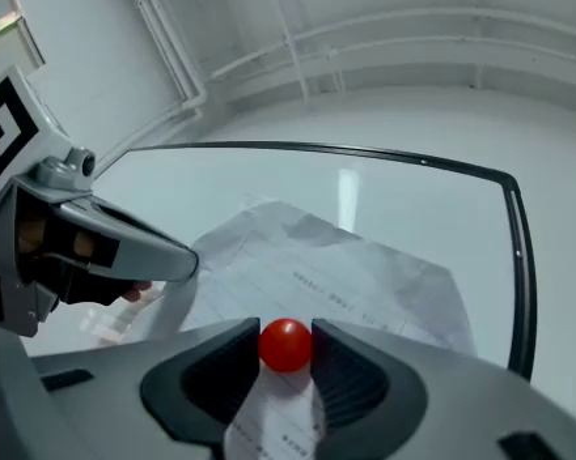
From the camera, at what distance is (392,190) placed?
0.510ft

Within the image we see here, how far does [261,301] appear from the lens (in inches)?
4.94

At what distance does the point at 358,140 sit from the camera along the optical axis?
0.864 metres

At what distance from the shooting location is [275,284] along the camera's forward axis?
0.130m

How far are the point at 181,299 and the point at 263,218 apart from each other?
0.095m

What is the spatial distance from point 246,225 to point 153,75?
253.1cm

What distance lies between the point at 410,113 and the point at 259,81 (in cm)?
160.6

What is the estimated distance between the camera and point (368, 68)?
53.16 inches

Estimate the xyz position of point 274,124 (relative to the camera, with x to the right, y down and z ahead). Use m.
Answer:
(-0.104, -0.821, 1.425)

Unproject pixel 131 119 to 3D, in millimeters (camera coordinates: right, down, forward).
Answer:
(-1547, -1097, 1487)

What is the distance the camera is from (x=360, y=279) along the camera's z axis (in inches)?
4.55

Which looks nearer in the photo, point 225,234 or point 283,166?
point 225,234

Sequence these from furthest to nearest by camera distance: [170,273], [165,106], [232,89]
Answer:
[232,89] → [165,106] → [170,273]

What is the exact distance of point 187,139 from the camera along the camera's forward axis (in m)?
1.984

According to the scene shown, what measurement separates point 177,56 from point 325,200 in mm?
2543

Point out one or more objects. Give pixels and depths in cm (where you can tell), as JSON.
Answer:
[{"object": "sheet", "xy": [344, 276], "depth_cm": 12.0}, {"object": "red magnet", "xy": [287, 344]}]

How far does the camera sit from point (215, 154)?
0.301 meters

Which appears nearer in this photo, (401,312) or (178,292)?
(401,312)
